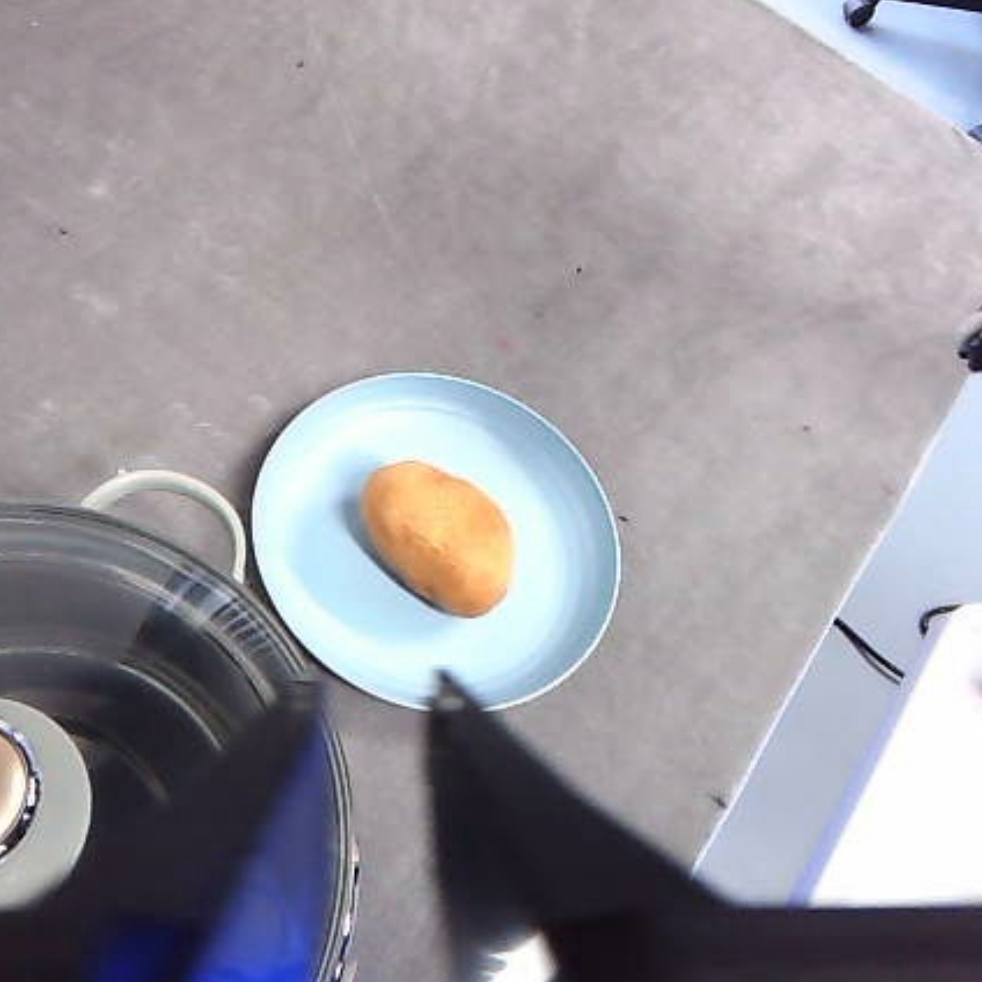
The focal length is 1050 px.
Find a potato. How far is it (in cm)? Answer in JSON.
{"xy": [438, 531], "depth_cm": 52.3}
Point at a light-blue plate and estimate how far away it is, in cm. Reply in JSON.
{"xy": [346, 607], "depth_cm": 54.1}
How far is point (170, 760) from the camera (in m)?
0.434
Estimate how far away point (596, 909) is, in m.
0.072
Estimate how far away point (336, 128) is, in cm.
71.0
